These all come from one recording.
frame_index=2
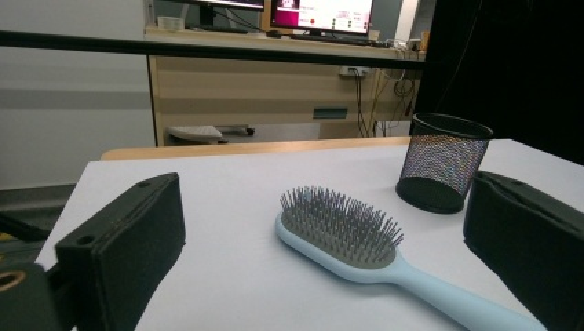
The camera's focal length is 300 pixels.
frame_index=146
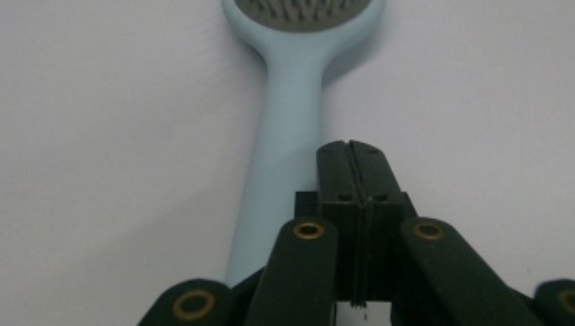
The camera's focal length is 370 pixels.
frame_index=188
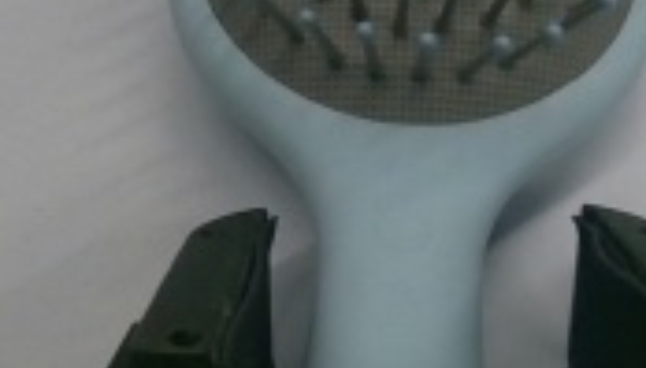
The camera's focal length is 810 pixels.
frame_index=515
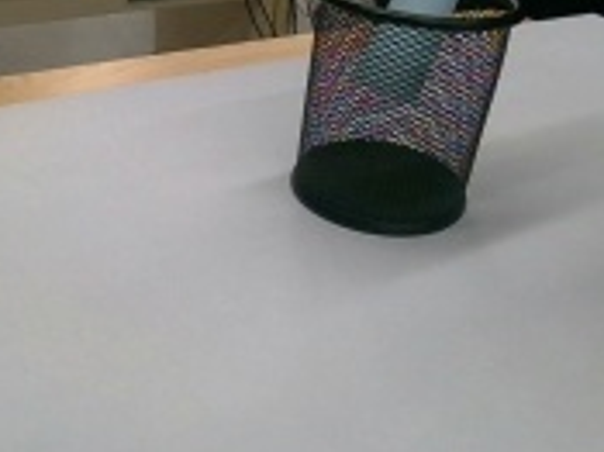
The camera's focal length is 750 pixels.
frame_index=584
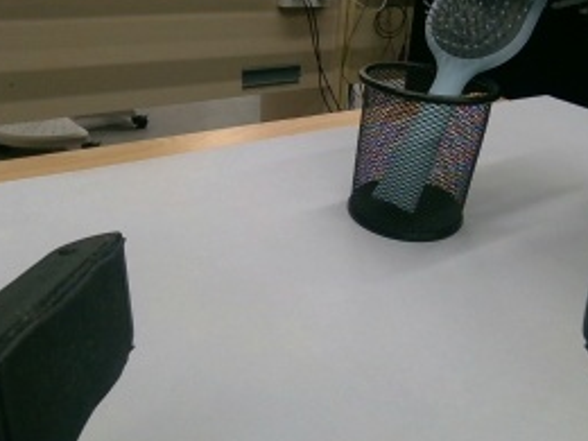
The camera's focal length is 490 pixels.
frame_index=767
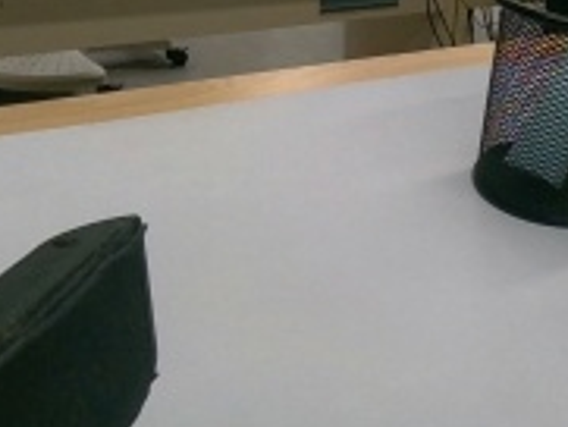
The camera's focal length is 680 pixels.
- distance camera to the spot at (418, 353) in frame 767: 24.1 cm
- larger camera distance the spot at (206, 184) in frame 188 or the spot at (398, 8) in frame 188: the spot at (206, 184) in frame 188
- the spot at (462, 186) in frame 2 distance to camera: 34.0 cm
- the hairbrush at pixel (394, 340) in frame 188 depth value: 8.0 cm
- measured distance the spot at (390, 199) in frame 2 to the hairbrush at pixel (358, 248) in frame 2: 15.1 cm
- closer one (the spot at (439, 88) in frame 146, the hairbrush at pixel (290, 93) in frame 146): the hairbrush at pixel (290, 93) in frame 146
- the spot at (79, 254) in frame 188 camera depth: 11.7 cm
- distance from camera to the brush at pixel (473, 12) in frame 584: 31.5 cm
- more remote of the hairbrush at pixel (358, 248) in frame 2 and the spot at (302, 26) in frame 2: the spot at (302, 26) in frame 2
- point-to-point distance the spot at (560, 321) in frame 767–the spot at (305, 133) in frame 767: 19.6 cm
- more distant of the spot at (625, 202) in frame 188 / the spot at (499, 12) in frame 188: the spot at (625, 202) in frame 188
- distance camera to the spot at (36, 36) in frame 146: 17.7 cm
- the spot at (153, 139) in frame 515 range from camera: 39.3 cm
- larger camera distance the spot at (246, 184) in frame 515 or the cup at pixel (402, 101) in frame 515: the spot at (246, 184) in frame 515
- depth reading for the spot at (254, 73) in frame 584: 156.4 cm
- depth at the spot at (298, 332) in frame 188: 9.8 cm
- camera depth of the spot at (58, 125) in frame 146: 15.5 cm
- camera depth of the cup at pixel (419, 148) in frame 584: 29.7 cm
